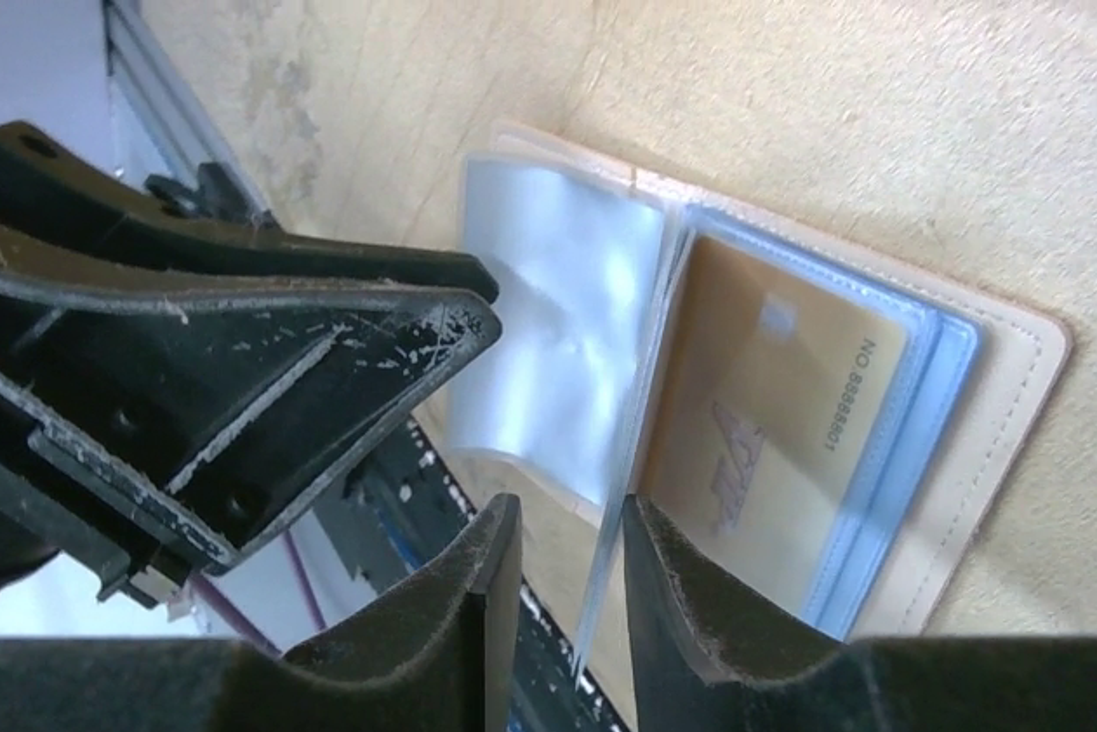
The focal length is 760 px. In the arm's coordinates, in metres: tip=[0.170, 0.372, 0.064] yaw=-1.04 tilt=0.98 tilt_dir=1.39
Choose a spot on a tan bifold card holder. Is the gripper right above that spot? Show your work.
Tan bifold card holder: pixel (736, 369)
Spot straight below the gripper: (742, 445)
Offset right in the image ≈ -0.002 m
Offset up in the image ≈ 0.018 m
Image right, in the arm's axes = (cos(yaw), sin(yaw)) = (cos(-1.04), sin(-1.04)) = (0.506, -0.862)
Image up, in the arm's axes = (-sin(yaw), cos(yaw)) = (0.862, 0.506)
Move = offset right × image right + offset up × image up = -0.002 × (0.506, -0.862) + 0.018 × (0.862, 0.506) = (0.015, 0.011) m
Target = tip + move = (0.170, 0.372) + (0.015, 0.011) = (0.185, 0.383) m
Distance to move = √(0.015² + 0.011²) = 0.019 m
Lined up (within 0.02 m)? 0.019 < 0.02, so yes
